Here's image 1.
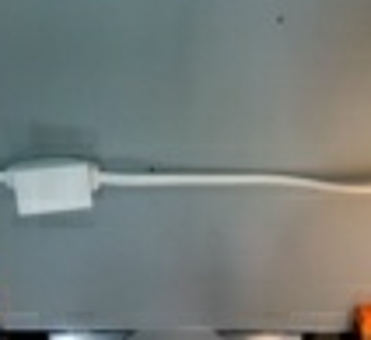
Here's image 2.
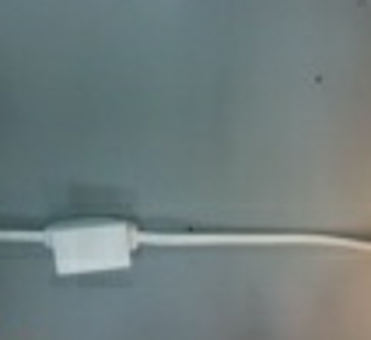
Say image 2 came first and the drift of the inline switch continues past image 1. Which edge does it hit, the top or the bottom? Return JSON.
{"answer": "the top"}
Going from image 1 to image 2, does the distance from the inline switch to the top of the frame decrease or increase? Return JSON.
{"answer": "increase"}
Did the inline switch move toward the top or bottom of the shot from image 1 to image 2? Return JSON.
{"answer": "bottom"}
